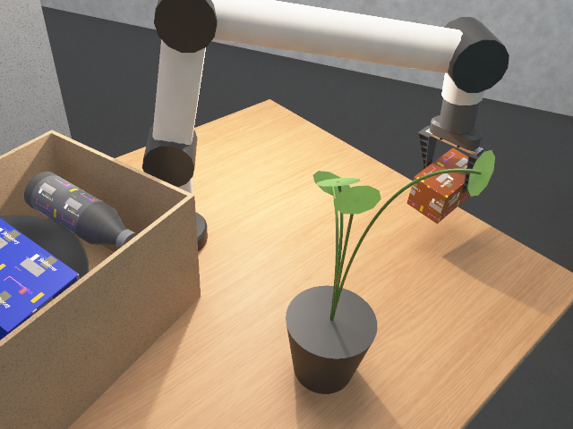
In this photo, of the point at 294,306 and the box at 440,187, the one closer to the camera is the point at 294,306.
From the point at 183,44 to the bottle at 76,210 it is 27.7 centimeters.
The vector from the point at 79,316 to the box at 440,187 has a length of 61.9 centimeters.
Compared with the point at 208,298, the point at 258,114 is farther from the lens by 49.4 centimeters.
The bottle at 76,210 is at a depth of 74.9 centimeters.
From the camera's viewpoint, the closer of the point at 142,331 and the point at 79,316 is the point at 79,316.
